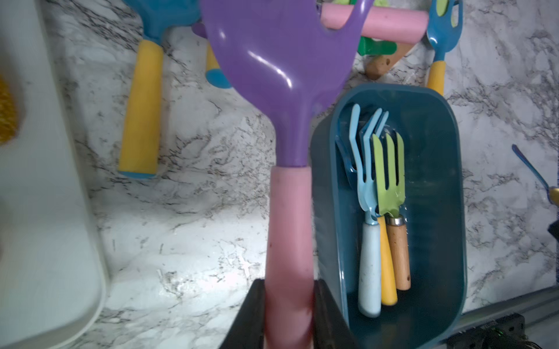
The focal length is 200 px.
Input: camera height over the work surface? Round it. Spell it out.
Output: Eight inches.
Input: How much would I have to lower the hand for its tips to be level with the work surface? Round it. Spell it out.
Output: Four inches.
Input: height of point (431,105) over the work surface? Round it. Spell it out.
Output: Two inches.
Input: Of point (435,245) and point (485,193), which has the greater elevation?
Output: Point (435,245).
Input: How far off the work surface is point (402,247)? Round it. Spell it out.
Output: One inch.
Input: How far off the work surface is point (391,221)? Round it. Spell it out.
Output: One inch.
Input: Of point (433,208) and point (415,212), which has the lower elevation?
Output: Point (415,212).
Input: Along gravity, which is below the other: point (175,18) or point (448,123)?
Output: Point (175,18).
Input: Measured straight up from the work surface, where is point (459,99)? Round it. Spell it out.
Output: Zero inches.
